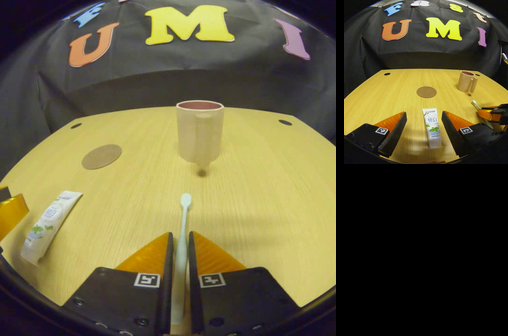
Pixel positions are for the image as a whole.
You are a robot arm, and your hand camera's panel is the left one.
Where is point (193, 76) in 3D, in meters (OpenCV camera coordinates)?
(0.088, -0.400, 0.488)

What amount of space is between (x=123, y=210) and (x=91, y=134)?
36.2 cm

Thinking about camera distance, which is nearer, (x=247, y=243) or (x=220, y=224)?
(x=247, y=243)

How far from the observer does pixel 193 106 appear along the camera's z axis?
0.894 feet

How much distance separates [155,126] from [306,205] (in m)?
0.407

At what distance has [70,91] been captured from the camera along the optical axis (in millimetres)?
574

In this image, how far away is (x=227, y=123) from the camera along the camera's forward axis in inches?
15.98

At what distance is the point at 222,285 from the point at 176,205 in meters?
0.139

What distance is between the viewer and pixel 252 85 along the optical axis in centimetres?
46.4

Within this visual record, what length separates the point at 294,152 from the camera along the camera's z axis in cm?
26.7

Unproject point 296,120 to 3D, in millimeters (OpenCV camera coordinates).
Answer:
(534, -253, 454)

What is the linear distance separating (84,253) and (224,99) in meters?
0.673

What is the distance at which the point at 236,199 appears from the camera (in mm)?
187

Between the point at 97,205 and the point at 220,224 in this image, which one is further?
the point at 97,205

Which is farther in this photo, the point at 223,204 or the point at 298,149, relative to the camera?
the point at 298,149

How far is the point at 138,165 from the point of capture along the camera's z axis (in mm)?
272

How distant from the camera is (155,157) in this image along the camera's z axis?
0.947 ft
